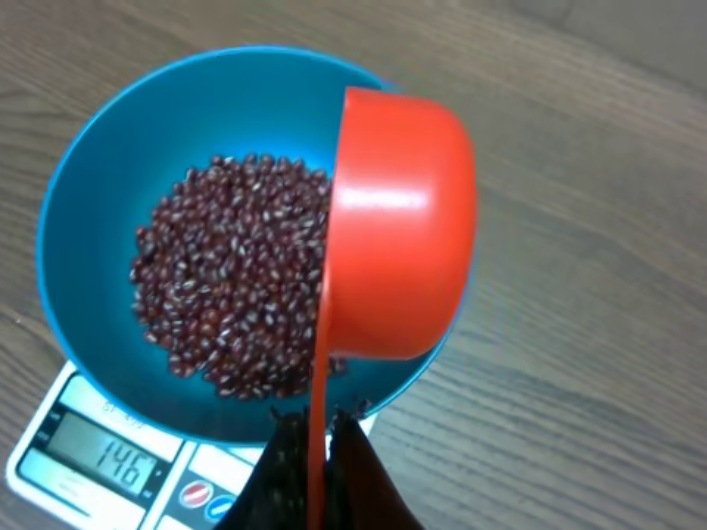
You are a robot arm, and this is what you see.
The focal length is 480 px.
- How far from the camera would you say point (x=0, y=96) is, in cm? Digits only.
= 30.1
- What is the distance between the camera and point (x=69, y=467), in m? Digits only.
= 0.223
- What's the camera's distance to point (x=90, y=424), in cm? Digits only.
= 22.8
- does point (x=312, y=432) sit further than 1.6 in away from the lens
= yes
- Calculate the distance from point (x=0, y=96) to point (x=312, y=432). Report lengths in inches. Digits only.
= 13.7
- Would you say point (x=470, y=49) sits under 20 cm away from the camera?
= no
